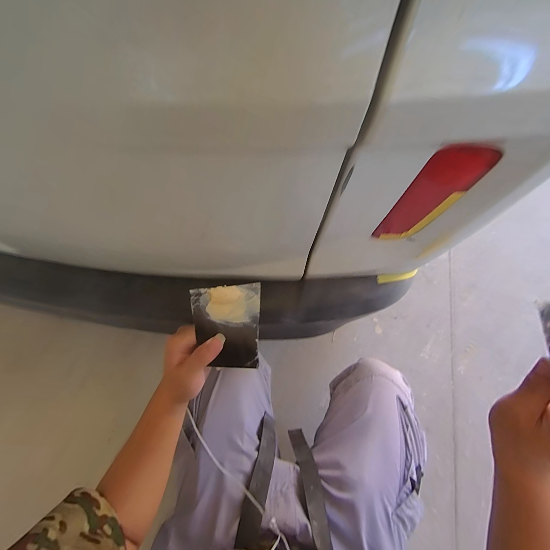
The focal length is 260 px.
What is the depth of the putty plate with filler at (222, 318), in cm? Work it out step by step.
Endpoints: (224, 286), (224, 367)
Physical size: about 9.6 cm
Apparent size = 367 - 286 = 81 px
Depth = focal length * physical size / apparent size = 260 * 9.6 / 81 = 30.8 cm
